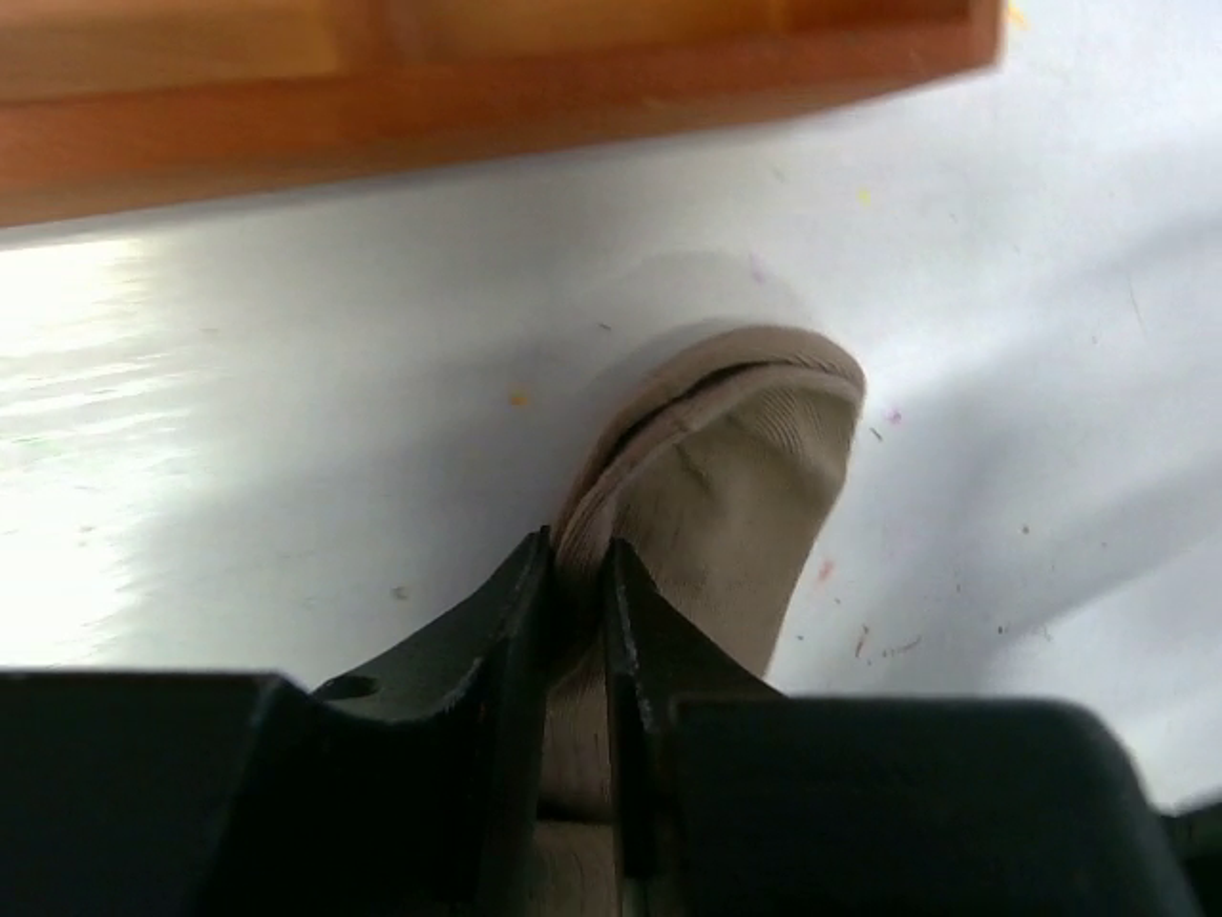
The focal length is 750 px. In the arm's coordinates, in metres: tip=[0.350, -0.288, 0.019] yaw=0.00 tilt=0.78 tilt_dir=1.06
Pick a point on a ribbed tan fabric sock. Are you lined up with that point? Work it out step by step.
Ribbed tan fabric sock: at (715, 472)
Going straight down, the gripper lands at: (578, 552)
Error right in the picture ≈ 0.033 m
Error up in the picture ≈ 0.013 m
Picture right, in the arm's axes = (cos(yaw), sin(yaw)) = (cos(0.00), sin(0.00)) = (1.000, 0.000)
Picture up, in the arm's axes = (-sin(yaw), cos(yaw)) = (0.000, 1.000)
Move = error right * picture right + error up * picture up = 0.033 * (1.000, 0.000) + 0.013 * (0.000, 1.000) = (0.033, 0.013) m
Target = tip + move = (0.350, -0.288) + (0.033, 0.013) = (0.383, -0.275) m
Distance to move = sqrt(0.033^2 + 0.013^2) = 0.035 m
Lined up (within 0.02 m)? 0.035 >= 0.02, so no
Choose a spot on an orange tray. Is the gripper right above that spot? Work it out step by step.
Orange tray: at (138, 104)
Going straight down, the gripper lands at: (578, 552)
Error right in the picture ≈ -0.064 m
Error up in the picture ≈ 0.068 m
Picture right, in the arm's axes = (cos(yaw), sin(yaw)) = (cos(0.00), sin(0.00)) = (1.000, 0.000)
Picture up, in the arm's axes = (-sin(yaw), cos(yaw)) = (0.000, 1.000)
Move = error right * picture right + error up * picture up = -0.064 * (1.000, 0.000) + 0.068 * (0.000, 1.000) = (-0.064, 0.068) m
Target = tip + move = (0.350, -0.288) + (-0.064, 0.068) = (0.286, -0.220) m
Distance to move = sqrt((-0.064)^2 + 0.068^2) = 0.093 m
Lined up (within 0.02 m)? 0.093 >= 0.02, so no
